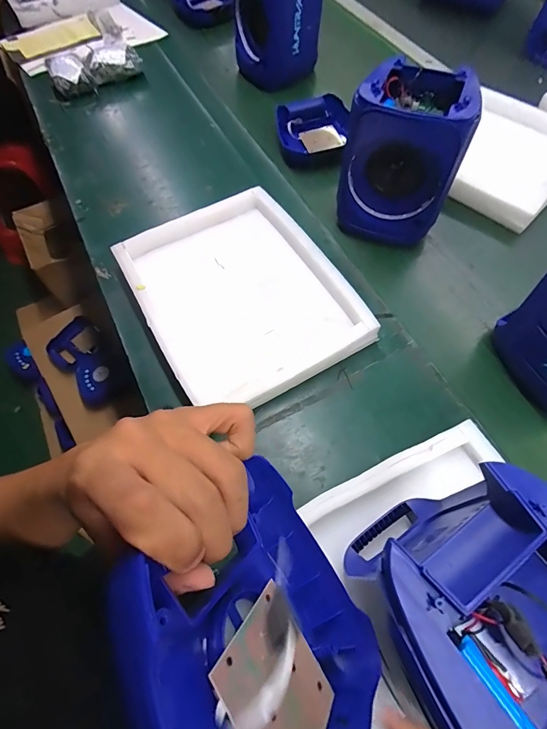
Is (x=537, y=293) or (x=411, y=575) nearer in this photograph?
(x=411, y=575)

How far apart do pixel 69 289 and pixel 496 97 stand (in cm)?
133.1

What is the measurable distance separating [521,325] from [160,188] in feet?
2.203

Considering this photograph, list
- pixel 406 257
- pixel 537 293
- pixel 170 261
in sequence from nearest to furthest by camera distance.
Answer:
pixel 537 293, pixel 170 261, pixel 406 257

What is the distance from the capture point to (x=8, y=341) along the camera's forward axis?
145.8cm

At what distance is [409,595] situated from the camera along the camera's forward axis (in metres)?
0.238

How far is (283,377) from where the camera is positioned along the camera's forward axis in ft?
1.662

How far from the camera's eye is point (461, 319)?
618 millimetres

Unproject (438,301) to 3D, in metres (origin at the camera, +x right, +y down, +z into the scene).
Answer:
(0.277, -0.105, 0.634)

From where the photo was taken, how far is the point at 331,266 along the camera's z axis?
60.7cm

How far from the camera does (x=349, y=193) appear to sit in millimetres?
638

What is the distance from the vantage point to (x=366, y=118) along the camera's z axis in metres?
0.532

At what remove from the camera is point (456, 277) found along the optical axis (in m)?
0.651

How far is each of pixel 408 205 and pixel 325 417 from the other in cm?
38.9

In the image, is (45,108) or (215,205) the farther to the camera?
(45,108)

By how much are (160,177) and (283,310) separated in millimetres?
414

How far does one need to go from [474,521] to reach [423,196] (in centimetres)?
52.6

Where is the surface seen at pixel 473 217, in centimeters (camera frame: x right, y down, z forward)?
(38.6, -28.4, 73.1)

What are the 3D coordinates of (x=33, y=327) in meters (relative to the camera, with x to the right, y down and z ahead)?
(-0.870, -0.132, 1.371)

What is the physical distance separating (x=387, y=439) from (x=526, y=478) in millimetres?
259

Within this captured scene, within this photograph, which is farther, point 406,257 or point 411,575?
point 406,257

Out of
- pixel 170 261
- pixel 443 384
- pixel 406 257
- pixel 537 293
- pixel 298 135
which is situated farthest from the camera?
pixel 298 135

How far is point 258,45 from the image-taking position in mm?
892
